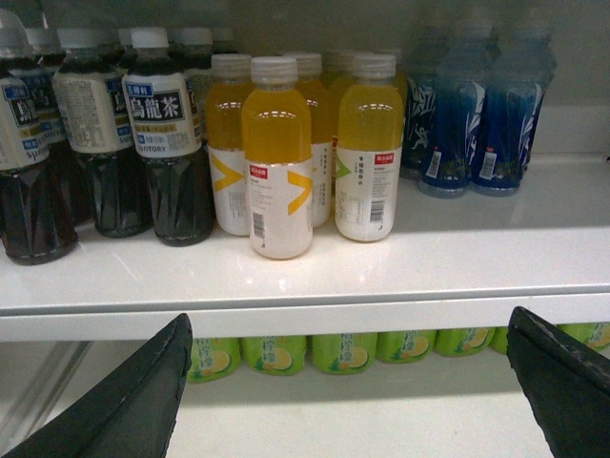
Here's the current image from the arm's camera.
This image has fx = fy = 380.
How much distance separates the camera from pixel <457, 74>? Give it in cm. Somewhere near 48.7 centimetres.
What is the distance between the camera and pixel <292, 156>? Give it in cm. Looks like 33.5 centimetres.
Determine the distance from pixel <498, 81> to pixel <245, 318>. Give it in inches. Close to 17.0 inches.
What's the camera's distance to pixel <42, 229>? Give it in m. Looks like 0.366 metres.
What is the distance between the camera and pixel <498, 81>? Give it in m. Looks like 0.486 metres.
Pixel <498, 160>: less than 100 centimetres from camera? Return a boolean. true
